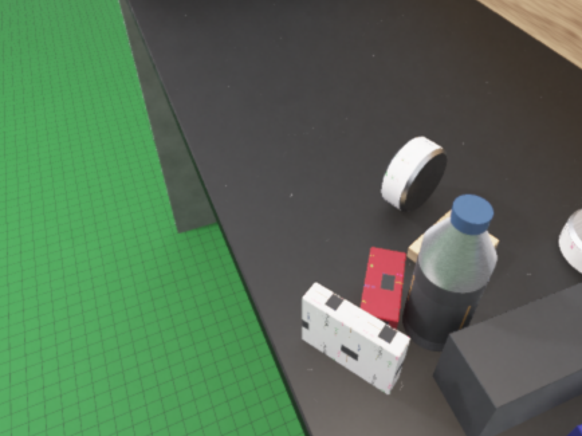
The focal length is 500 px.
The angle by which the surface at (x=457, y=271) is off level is 62°.
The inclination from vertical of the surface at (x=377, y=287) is 90°.
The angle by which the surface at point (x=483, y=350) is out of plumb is 90°.
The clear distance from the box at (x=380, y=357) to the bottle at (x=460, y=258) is 0.038 meters.
